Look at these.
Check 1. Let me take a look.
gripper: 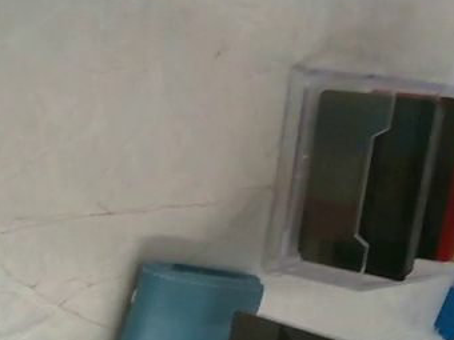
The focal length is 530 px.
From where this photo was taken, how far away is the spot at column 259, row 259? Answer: 27.3 centimeters
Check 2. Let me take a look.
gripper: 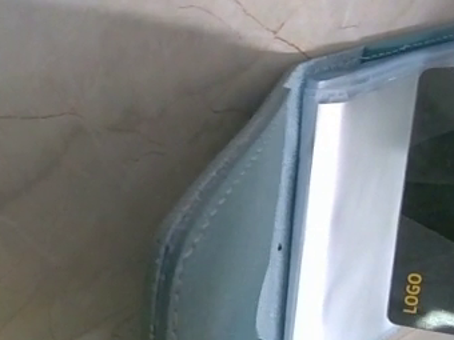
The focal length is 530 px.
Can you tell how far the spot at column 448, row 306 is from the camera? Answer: 16.8 centimeters
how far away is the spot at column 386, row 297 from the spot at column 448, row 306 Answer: 1.9 centimeters
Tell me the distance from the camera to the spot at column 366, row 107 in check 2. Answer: 13.6 centimeters
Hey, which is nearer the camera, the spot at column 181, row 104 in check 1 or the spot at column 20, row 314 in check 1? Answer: the spot at column 20, row 314 in check 1
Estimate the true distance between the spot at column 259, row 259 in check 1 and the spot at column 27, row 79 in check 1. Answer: 15.3 centimeters
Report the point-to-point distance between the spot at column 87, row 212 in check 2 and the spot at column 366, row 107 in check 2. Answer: 7.7 centimeters
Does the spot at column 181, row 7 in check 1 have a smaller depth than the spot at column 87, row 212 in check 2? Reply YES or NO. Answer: NO
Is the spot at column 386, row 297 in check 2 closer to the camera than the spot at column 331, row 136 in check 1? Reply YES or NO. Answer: YES
